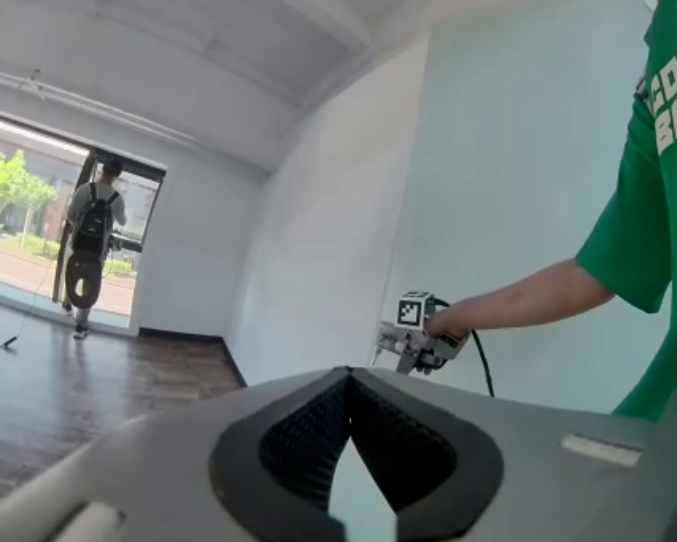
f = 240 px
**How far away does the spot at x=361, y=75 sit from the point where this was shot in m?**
1.61

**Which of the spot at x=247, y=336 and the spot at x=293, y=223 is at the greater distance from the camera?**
spot at x=247, y=336

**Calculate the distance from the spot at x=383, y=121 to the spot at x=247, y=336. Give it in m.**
1.97

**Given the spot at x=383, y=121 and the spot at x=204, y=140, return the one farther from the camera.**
spot at x=204, y=140

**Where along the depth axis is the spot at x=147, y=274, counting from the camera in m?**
2.15

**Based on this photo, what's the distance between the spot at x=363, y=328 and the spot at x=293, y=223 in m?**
1.06

